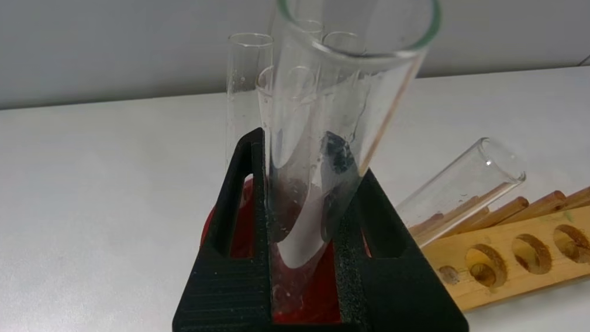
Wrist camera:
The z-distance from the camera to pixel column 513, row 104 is 413 millimeters.
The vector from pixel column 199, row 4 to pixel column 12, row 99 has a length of 169 millimeters.
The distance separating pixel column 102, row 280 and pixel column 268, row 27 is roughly 219 millimeters.
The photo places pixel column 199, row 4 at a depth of 260 millimeters.
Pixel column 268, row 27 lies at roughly 297 millimeters from the camera.
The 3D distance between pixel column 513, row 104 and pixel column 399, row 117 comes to 138 millimeters.
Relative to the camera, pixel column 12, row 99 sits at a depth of 277 millimeters.
